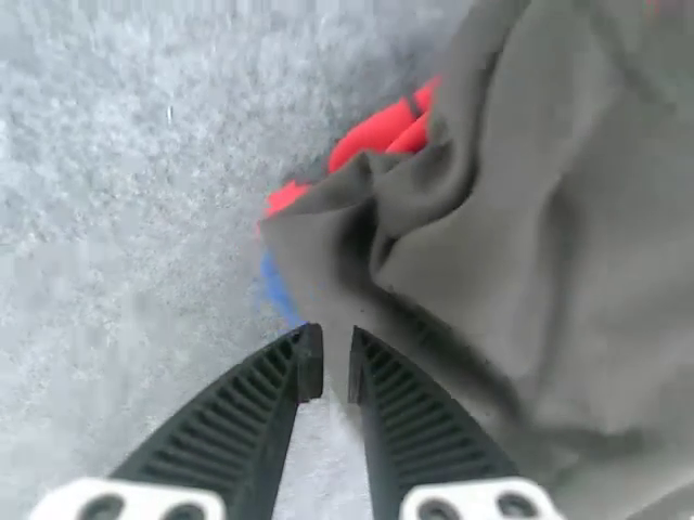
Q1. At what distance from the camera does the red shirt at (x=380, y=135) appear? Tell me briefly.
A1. The camera is 17.5cm from the red shirt at (x=380, y=135).

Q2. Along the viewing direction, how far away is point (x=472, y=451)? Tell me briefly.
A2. Point (x=472, y=451) sits about 8.8cm away.

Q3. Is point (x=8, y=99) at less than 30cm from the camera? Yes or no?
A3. Yes

